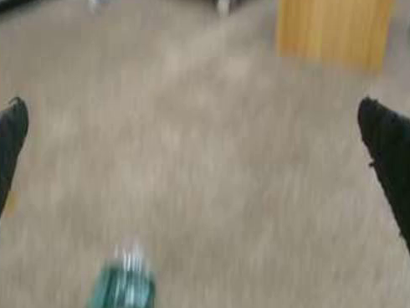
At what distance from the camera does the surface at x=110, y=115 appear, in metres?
0.80 m.
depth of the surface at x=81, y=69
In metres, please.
0.94 m.
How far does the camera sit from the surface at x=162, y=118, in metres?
0.79 m.
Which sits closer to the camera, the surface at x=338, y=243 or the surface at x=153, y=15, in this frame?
The surface at x=338, y=243.
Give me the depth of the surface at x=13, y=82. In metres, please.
0.90 m.
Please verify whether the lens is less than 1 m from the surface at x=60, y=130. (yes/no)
Yes.
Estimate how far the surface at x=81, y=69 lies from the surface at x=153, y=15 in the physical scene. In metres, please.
0.32 m.
